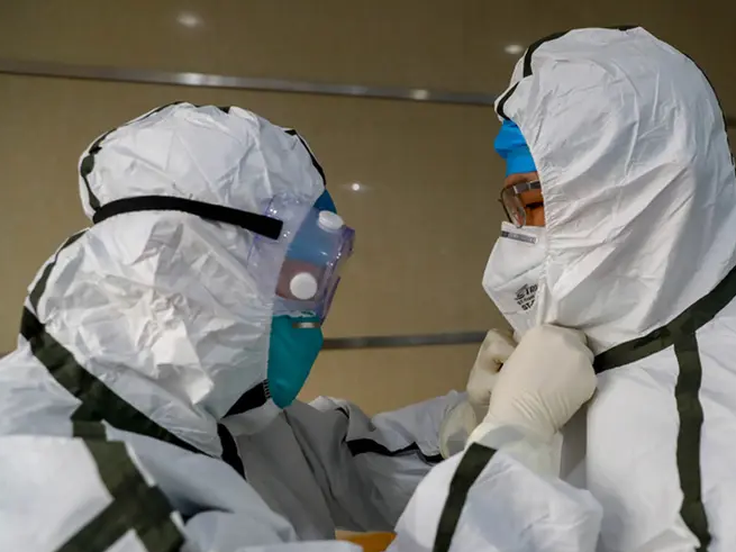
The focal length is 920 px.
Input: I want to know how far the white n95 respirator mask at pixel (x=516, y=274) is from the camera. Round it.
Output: 35 inches
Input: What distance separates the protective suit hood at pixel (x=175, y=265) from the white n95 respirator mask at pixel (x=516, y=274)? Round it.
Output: 12 inches
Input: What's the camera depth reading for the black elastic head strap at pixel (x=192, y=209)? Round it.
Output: 31 inches
